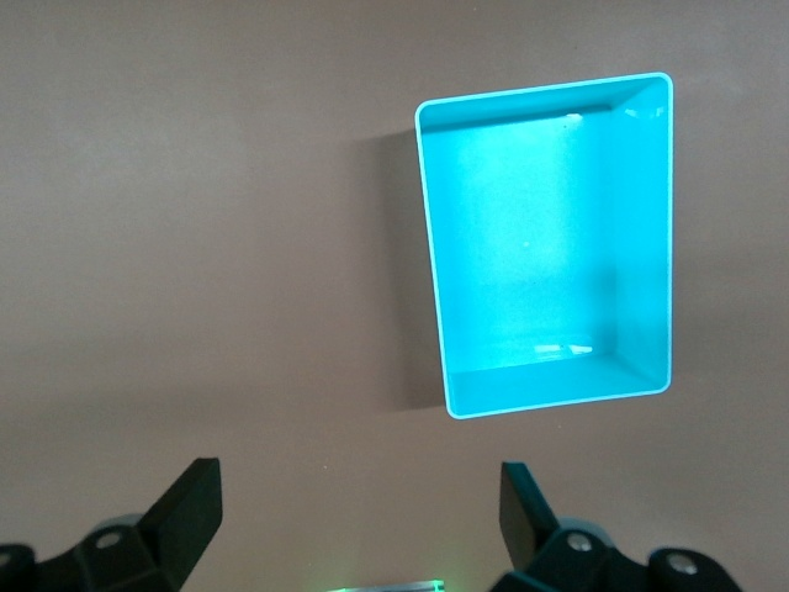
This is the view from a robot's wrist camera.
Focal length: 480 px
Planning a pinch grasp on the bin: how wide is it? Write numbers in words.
Ten inches
